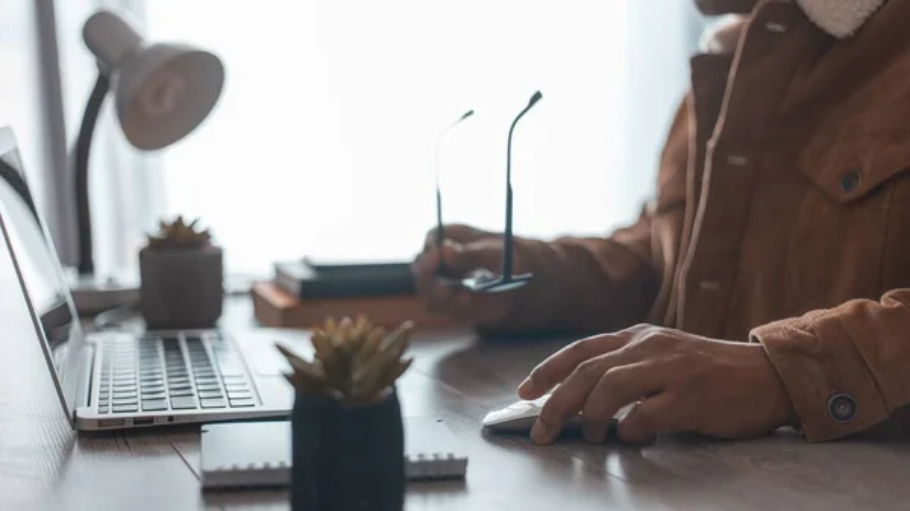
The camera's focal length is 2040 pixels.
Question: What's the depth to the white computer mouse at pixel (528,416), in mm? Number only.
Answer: 1618

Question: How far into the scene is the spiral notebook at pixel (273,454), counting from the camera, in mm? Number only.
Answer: 1503

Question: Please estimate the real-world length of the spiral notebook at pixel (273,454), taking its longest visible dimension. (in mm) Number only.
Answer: 192

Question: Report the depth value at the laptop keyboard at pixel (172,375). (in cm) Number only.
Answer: 182

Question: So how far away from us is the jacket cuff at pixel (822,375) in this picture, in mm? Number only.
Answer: 1600

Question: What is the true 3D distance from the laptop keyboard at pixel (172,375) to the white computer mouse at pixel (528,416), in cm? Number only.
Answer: 37

